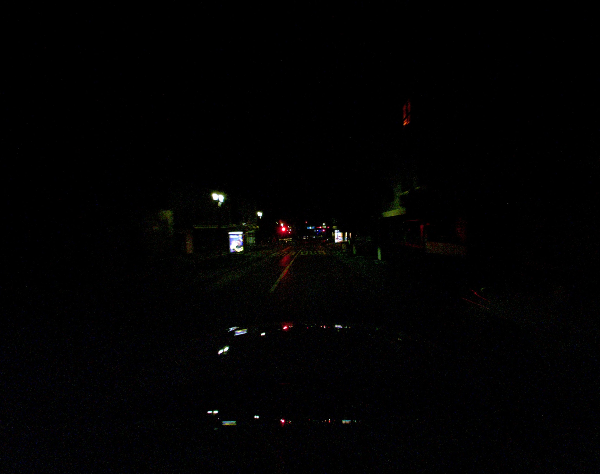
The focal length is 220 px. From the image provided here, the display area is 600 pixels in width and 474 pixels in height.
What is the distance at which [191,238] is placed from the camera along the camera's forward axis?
25138 mm

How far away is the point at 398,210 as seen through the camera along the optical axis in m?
16.4

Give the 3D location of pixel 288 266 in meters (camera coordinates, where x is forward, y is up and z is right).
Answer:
(11.96, -1.60, -0.84)

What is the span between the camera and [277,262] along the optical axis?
14.1m

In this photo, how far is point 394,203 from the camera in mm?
20595

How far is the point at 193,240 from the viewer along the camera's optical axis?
26.0 m

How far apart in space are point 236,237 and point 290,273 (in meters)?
12.4

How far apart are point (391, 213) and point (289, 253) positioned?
32.0ft

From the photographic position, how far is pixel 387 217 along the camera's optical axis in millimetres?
19288

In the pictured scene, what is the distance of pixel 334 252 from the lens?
18408 millimetres

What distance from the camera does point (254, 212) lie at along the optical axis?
52.0 meters

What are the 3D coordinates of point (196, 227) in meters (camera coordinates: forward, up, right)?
(25.64, 0.91, -12.27)

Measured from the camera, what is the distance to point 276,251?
27119 millimetres

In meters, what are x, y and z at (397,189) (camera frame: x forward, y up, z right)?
(19.61, 3.99, 8.18)
